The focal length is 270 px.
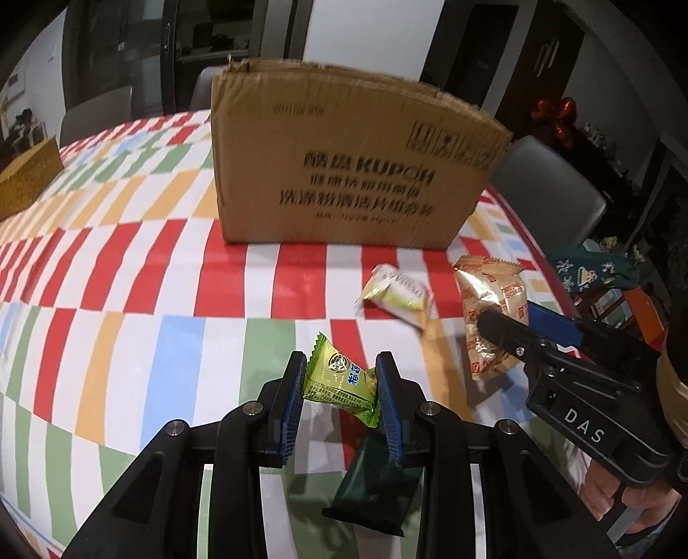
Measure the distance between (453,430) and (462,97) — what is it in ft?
11.059

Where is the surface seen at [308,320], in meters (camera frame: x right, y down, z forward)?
(-0.025, 0.021, 0.199)

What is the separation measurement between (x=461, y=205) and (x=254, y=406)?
0.759 ft

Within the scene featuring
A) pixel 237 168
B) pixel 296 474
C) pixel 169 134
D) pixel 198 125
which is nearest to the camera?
pixel 296 474

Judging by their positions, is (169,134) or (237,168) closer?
(237,168)

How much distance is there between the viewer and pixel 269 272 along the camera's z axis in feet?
0.715

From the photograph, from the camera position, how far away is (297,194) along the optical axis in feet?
0.633

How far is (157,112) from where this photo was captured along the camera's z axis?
3.354ft

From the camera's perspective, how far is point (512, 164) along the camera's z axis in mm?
626

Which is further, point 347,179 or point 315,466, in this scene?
point 347,179

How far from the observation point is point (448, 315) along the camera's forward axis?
8.91 inches

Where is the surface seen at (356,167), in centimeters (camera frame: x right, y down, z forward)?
(1.1, -9.2, 17.9)

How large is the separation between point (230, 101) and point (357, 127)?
0.281ft

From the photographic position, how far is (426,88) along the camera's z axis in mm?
235

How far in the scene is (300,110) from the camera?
0.137 m

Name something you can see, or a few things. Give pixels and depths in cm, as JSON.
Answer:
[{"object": "dark green packet", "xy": [374, 490], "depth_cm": 12.6}, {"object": "small green snack packet", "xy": [340, 383], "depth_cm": 11.0}, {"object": "pale white-green packet", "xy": [398, 295], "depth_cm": 19.7}, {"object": "open-topped cardboard box", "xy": [344, 172], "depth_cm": 18.2}]

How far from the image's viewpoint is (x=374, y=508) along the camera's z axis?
0.388 feet

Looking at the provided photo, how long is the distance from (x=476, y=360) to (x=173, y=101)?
68.57 inches
